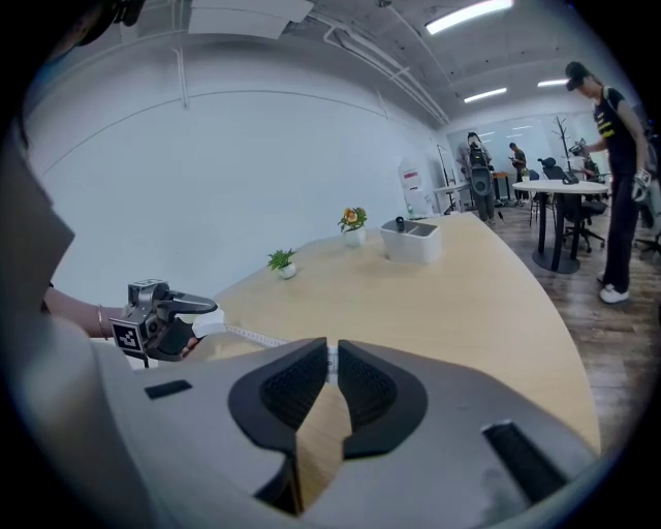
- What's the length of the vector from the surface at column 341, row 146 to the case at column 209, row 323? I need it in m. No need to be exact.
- My estimate is 1.81 meters.
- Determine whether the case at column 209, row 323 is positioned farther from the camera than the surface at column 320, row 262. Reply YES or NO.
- NO
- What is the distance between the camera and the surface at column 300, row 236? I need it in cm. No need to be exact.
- Estimated at 119 centimeters.
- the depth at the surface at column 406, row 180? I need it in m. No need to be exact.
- That's 2.08 meters.
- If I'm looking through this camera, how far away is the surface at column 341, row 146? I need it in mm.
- About 1422 millimeters from the camera.
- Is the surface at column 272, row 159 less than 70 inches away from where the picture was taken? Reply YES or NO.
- YES
